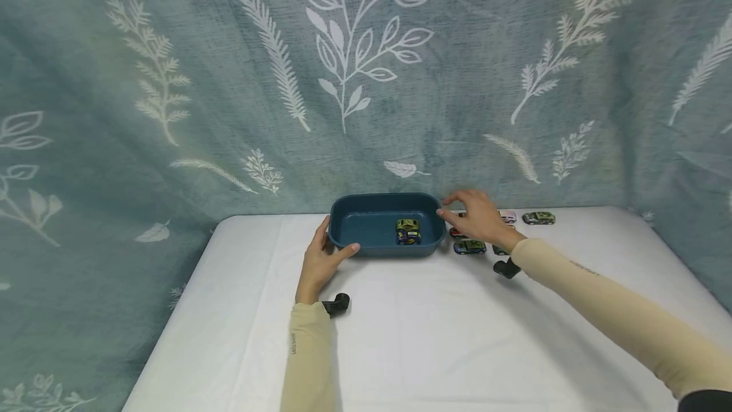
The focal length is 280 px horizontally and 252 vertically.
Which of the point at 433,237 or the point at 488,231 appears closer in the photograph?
the point at 488,231

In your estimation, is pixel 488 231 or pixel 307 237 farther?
pixel 307 237

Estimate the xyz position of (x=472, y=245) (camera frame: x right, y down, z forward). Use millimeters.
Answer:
(241, 94, 593)

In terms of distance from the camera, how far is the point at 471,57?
1.310ft

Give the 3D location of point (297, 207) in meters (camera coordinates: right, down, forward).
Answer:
(-0.151, 0.006, 0.718)

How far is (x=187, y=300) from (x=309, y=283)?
0.28 meters

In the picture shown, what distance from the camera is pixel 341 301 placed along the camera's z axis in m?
0.52

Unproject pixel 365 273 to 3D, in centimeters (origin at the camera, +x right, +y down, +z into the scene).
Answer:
(1.6, 15.8, 58.7)

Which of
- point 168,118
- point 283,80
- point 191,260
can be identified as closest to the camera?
point 283,80

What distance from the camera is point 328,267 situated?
1.769ft

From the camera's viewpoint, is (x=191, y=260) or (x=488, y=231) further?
(x=191, y=260)

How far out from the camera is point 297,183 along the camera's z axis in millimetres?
640

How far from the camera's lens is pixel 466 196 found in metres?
0.55

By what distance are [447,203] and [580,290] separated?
278 millimetres

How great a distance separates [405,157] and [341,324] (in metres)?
0.37

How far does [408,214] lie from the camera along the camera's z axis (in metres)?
0.68

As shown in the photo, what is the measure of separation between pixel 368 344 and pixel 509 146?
0.47 metres

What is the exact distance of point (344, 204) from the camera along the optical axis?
709 mm

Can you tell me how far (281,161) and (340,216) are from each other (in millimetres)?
207

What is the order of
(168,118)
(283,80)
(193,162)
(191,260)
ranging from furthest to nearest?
(191,260) > (193,162) > (168,118) > (283,80)

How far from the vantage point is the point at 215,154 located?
0.58 metres

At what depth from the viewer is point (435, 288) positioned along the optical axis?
552 millimetres

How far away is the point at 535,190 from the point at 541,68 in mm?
311
